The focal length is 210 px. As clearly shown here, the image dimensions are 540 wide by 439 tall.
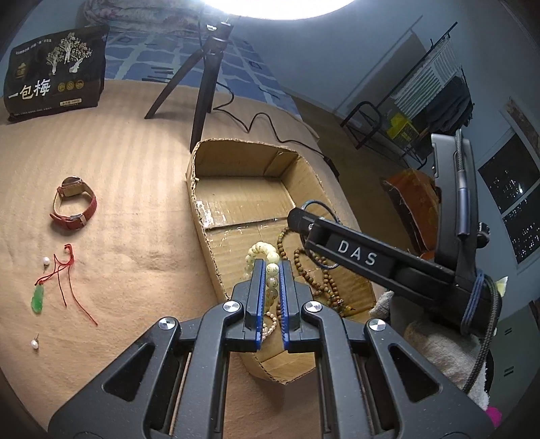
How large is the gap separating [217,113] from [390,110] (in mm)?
2205

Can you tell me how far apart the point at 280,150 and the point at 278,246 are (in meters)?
0.136

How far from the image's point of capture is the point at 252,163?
11.44 inches

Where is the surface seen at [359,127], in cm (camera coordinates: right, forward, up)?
(101.8, 207.8, 98.1)

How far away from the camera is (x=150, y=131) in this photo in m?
0.270

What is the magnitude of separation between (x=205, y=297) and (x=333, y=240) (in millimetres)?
150

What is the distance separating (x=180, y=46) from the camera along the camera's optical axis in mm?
548

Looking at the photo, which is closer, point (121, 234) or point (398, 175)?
point (121, 234)

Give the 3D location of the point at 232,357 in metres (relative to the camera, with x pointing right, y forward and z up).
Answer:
(-0.038, 0.170, -0.145)

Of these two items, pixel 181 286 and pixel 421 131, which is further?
pixel 421 131

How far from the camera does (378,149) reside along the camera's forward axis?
78.47 inches

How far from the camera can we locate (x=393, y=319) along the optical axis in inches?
3.95

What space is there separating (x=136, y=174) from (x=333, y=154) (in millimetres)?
1292

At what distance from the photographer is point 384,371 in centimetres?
4.1

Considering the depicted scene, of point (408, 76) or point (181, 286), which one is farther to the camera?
point (408, 76)

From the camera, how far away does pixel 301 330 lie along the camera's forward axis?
2.76 inches

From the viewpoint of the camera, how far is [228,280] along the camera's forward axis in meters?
0.211

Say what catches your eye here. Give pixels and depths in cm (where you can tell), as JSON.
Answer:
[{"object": "red-strap watch", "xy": [73, 204]}, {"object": "black tripod", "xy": [203, 84], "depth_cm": 23.9}, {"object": "open cardboard box", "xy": [199, 209]}, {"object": "black printed bag", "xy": [56, 73]}, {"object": "cream bead bracelet", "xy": [262, 254]}]
